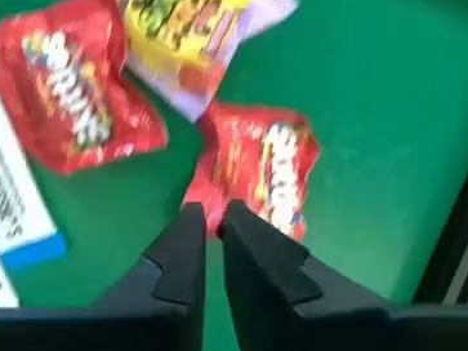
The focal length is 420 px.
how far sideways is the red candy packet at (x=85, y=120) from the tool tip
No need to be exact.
left by 2 inches
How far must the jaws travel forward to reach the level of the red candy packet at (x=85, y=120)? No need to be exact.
4 inches
